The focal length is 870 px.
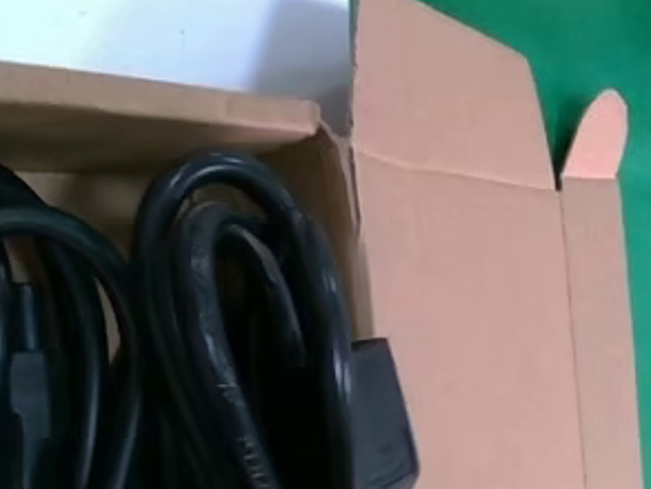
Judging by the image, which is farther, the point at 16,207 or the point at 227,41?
the point at 227,41

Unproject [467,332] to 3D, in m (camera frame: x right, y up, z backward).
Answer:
(0.046, -0.029, -0.279)

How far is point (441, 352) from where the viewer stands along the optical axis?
264 mm

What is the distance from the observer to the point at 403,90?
23.0cm

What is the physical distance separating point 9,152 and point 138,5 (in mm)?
66

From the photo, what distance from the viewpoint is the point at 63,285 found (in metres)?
0.167

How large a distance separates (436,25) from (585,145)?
0.121 meters

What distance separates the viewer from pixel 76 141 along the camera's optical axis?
166 mm

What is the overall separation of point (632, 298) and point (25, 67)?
0.300 m

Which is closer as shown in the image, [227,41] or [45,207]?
[45,207]

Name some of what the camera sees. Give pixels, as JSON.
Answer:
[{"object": "cords", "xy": [41, 467]}]

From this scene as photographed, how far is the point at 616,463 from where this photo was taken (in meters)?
0.354

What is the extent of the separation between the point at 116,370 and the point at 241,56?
0.334ft

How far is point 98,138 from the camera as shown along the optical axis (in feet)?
0.549

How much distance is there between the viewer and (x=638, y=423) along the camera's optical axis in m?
0.373

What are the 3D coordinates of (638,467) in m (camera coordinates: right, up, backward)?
(0.137, -0.097, -0.367)

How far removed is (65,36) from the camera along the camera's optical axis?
0.205m

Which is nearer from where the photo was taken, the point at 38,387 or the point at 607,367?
the point at 38,387
